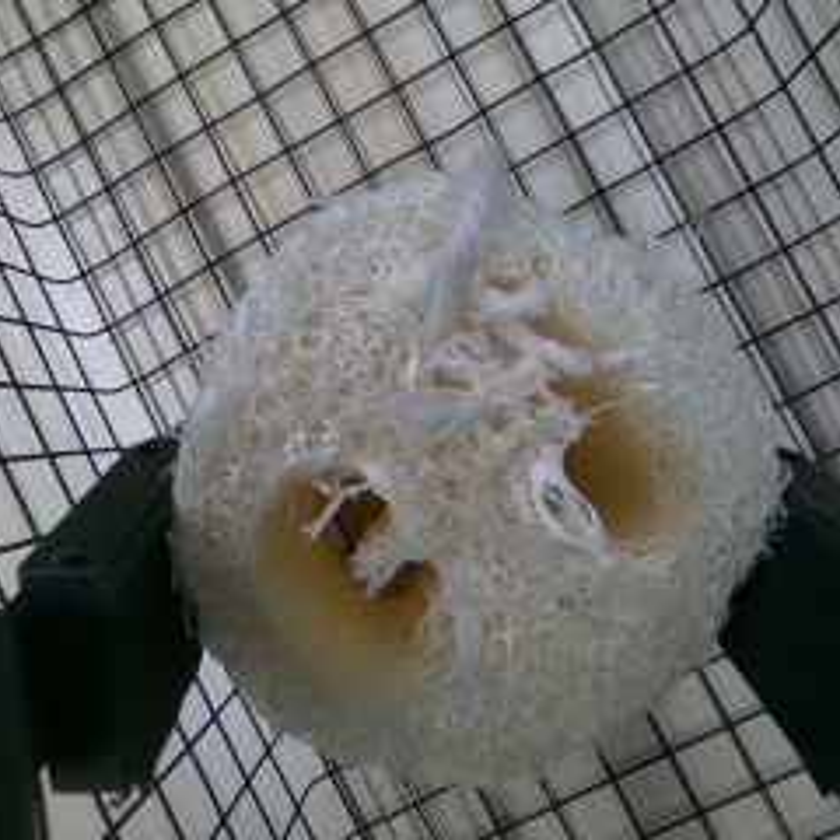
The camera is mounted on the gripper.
[request] left or right: which way does the basket at (1,180) go to reach the loofah sponge?
[reply] Right.
[request] Would carrying the loofah sponge to the basket at (1,180) move it farther from the camera or closer to the camera?
[reply] Farther.
[request] Down or up: in the picture, where is the basket at (1,180) compared with the loofah sponge?
[reply] Up.
[request] Is the loofah sponge narrow enough for the fingers, given they open to 9 centimetres?
[reply] Yes.
